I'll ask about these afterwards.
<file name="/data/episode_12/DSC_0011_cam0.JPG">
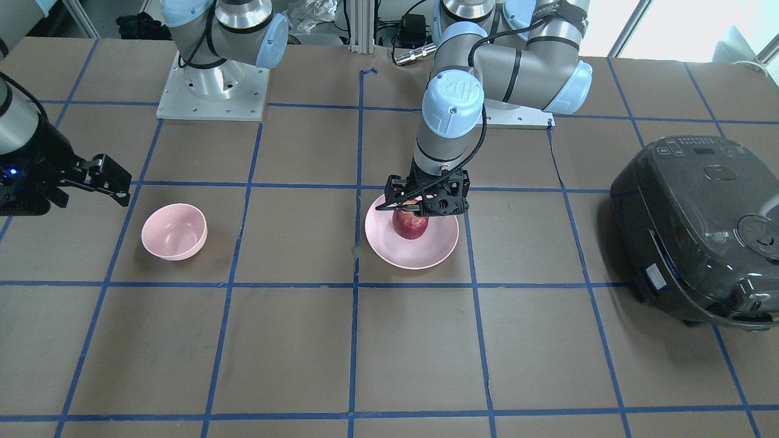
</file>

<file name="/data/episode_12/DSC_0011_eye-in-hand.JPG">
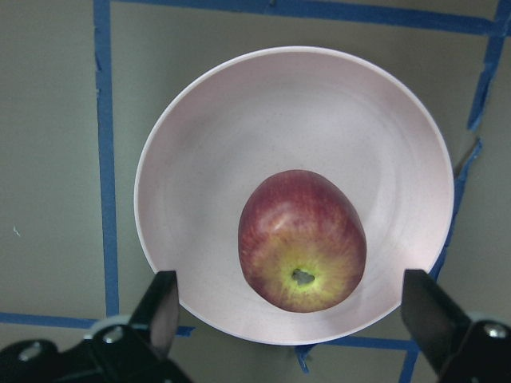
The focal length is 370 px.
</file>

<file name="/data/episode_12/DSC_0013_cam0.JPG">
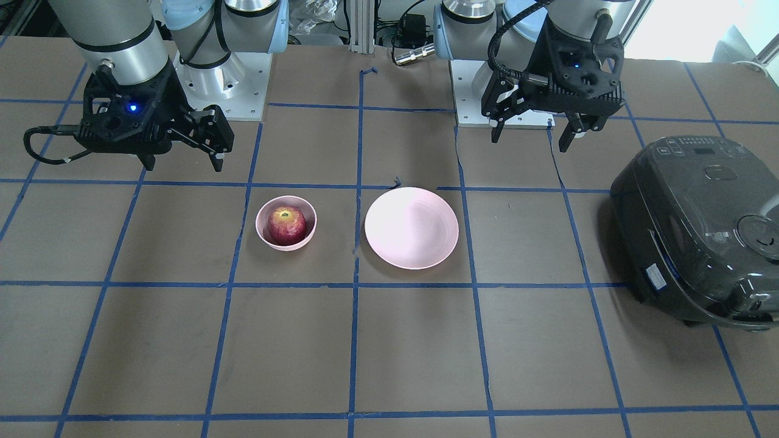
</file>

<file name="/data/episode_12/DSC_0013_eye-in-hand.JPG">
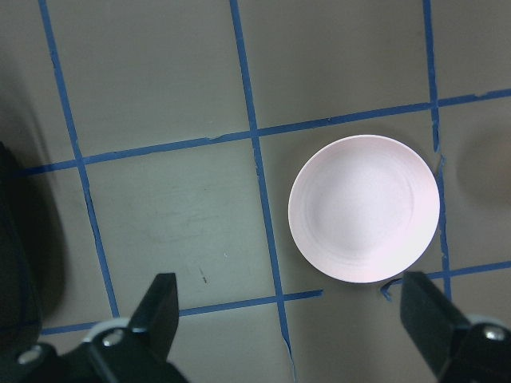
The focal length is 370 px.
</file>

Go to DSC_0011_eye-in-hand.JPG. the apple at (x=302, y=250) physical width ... 6.5 cm
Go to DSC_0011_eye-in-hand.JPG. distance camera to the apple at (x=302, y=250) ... 18.3 cm
